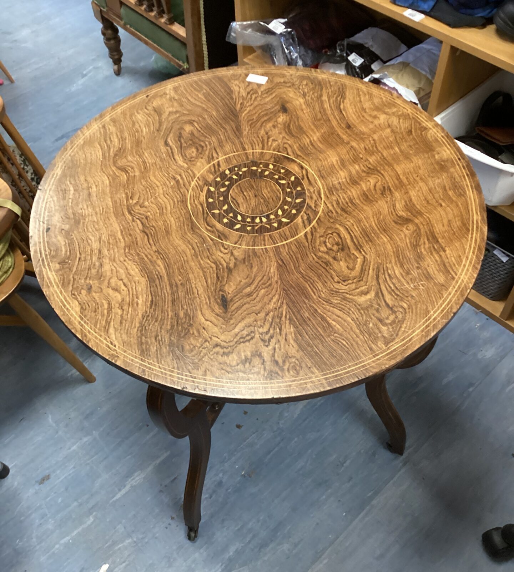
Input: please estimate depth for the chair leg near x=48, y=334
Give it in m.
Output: About 2.144 m.
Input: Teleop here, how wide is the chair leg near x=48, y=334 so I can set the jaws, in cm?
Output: My estimate is 3.3 cm.
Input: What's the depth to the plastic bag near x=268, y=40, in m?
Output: It's roughly 2.431 m from the lens.
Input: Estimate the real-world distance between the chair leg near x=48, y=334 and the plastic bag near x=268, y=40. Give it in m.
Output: Roughly 1.112 m in a straight line.
